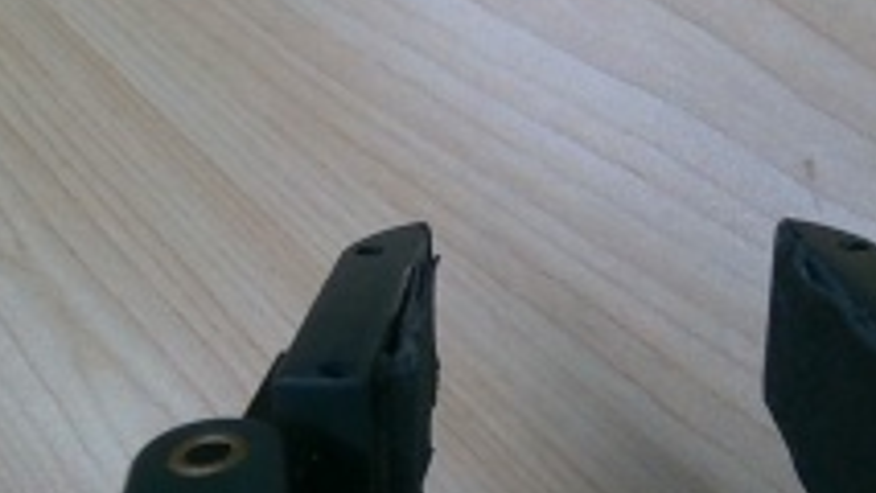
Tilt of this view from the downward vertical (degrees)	27
